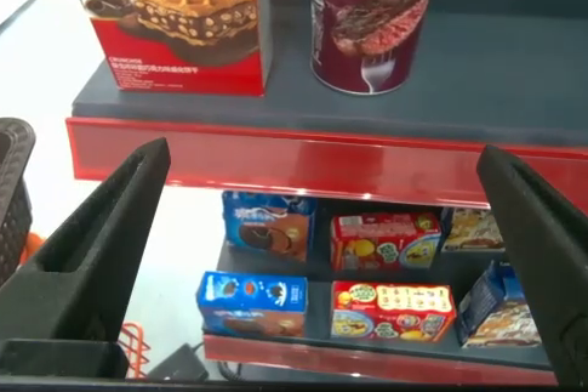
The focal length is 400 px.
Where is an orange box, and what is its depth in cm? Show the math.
Position in the image: (382, 311)
Edges: (334, 309), (455, 314)
Apparent size = sqrt((455 - 334)^2 + (314 - 309)^2) = 121 px
Actual size: about 14.2 cm
Depth = focal length * actual size / apparent size = 400 * 14.2 / 121 = 46.9 cm
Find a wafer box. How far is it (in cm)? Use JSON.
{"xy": [177, 7], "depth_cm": 20.6}
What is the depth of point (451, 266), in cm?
58.2
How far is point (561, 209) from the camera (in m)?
0.096
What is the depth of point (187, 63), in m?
0.232
